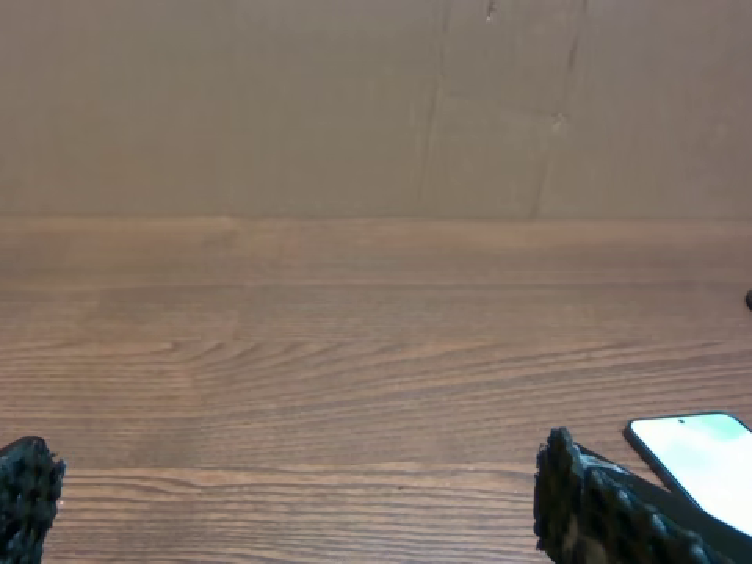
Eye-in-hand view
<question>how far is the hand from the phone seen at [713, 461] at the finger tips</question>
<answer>The gap is 0.325 m.</answer>
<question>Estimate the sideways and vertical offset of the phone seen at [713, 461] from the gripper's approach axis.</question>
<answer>Shift 0.243 m right and 0.153 m down.</answer>
